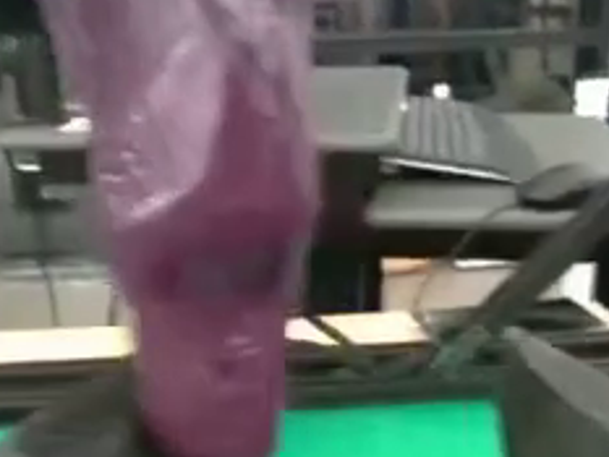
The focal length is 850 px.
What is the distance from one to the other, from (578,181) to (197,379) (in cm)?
81.8

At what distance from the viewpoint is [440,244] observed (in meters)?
0.874

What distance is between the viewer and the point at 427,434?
0.584m

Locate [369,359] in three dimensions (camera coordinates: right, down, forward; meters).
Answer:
(0.049, 0.099, 0.647)

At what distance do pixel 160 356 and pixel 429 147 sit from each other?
0.919m

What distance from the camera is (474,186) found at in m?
0.914

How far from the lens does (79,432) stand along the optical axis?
76mm

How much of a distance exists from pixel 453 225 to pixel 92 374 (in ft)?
1.281

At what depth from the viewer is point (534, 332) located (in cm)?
69.1

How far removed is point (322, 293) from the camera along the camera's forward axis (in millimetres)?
894

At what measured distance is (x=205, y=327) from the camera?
8.2 centimetres

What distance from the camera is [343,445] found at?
0.571 metres

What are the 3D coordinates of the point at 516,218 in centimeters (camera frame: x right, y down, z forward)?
(20.6, -1.0, 84.0)

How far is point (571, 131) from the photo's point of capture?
1.130 metres

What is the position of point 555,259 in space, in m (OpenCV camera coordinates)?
(0.180, 0.023, 0.620)
